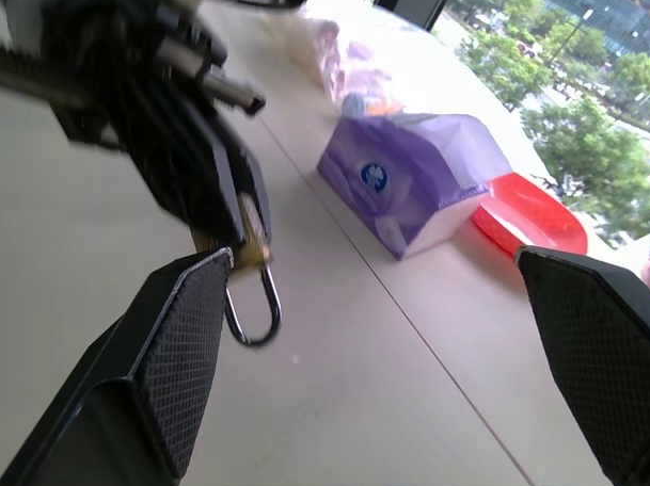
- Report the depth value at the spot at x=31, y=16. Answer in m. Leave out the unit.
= 0.131
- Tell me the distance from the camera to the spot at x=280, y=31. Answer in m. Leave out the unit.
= 0.524
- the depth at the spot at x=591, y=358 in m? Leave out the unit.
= 0.072
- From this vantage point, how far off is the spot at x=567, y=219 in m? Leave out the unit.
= 0.425
